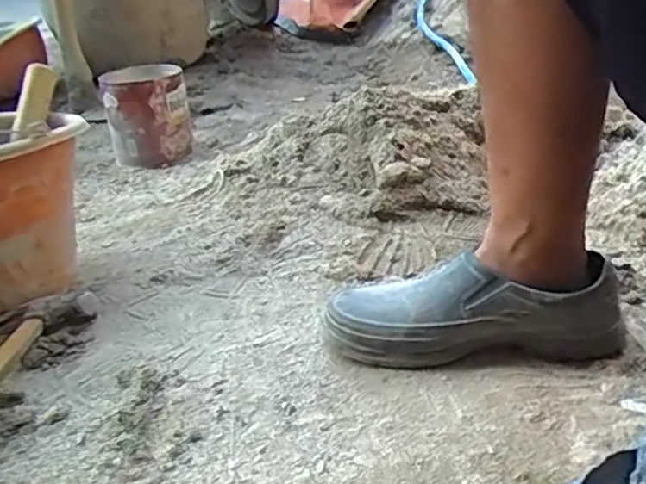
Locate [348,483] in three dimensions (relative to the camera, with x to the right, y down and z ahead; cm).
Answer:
(1.9, 18.1, 47.1)

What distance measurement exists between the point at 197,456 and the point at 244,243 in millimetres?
337

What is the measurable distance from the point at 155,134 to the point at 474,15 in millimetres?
808

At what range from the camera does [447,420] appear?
513mm

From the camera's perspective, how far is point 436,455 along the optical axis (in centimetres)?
48.5

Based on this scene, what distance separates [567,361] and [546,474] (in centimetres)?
13.7

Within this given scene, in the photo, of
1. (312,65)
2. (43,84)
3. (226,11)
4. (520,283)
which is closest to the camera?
(520,283)

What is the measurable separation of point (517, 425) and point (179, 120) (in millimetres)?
884

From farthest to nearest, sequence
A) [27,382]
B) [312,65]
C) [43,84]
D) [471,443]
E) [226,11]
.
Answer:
[226,11]
[312,65]
[43,84]
[27,382]
[471,443]

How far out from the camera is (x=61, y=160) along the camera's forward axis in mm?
699

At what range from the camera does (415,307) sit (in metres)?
0.561

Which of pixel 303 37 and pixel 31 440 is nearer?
pixel 31 440

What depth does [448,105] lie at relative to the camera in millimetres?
933

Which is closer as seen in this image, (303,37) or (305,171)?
(305,171)

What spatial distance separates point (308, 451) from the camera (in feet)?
1.661

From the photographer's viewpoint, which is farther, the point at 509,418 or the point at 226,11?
the point at 226,11

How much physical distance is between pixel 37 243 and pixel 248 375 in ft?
1.012

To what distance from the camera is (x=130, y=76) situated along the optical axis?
1.161 metres

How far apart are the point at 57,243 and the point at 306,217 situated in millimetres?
309

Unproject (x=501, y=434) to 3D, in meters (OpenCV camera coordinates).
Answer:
(0.141, 0.152, 0.497)

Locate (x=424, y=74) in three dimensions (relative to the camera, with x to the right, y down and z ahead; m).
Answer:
(0.256, -0.422, 1.586)

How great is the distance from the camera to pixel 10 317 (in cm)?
68.3

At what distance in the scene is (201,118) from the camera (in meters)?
1.523
